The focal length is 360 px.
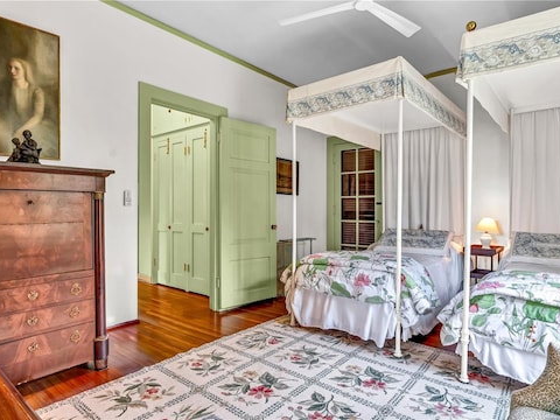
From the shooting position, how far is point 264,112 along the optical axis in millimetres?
4662

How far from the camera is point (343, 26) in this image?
3.56 metres

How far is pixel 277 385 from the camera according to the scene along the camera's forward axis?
227 centimetres

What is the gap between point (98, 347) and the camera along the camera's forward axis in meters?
2.45

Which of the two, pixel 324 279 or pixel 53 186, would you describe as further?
pixel 324 279

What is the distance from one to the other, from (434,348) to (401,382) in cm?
73

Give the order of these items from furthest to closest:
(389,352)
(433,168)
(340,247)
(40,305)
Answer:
(340,247) > (433,168) > (389,352) > (40,305)

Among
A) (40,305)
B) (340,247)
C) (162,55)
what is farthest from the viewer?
(340,247)

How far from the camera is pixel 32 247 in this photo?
218 cm

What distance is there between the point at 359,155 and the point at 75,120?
12.5ft

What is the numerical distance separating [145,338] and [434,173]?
3741 millimetres

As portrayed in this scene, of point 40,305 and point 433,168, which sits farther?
point 433,168

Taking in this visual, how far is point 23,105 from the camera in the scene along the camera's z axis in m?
2.70

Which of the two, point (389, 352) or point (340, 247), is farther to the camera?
point (340, 247)

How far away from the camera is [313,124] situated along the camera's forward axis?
3.57 meters

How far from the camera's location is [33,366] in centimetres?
218

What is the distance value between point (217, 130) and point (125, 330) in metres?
2.21

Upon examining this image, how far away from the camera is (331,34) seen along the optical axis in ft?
12.2

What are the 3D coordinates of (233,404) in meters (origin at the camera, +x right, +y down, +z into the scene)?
(-0.26, 1.11, 2.06)

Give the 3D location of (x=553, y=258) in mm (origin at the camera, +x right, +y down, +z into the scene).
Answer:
(2546, 451, 3388)

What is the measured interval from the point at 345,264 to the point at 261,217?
146 centimetres

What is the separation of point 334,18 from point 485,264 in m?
3.20

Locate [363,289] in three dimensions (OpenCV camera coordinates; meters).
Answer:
(0.67, 0.65, 2.92)
